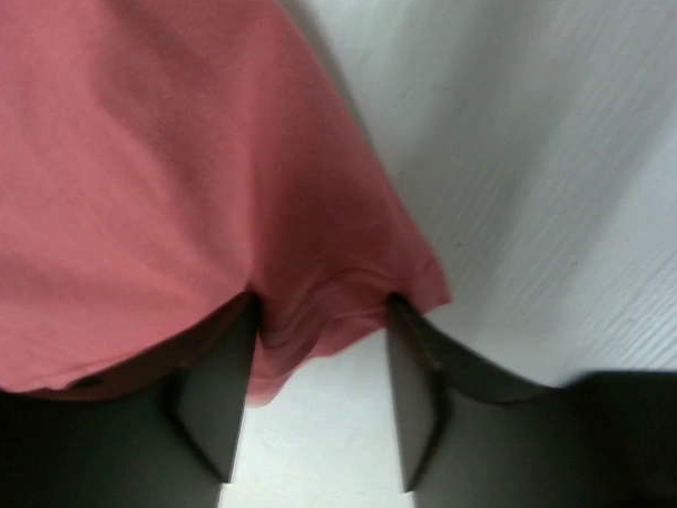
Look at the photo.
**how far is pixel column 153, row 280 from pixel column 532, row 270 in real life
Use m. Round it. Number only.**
0.13

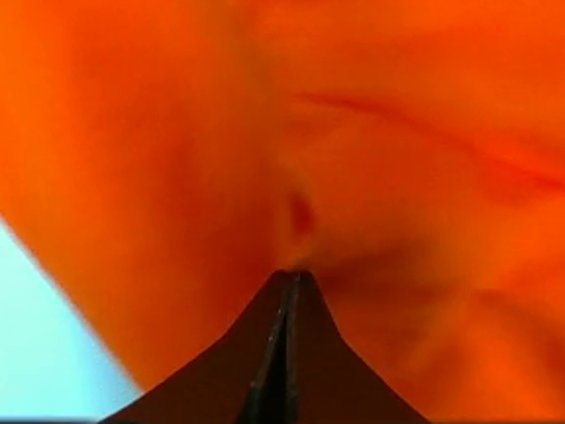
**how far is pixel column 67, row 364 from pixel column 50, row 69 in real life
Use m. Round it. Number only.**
0.08

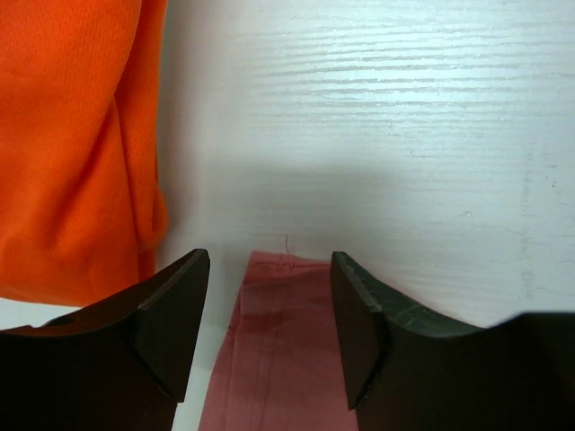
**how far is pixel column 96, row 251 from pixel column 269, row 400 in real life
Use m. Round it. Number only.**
0.12

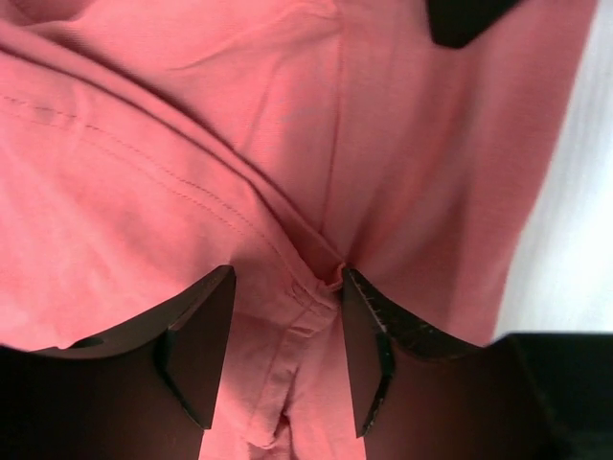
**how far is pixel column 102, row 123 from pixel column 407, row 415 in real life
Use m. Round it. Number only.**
0.14

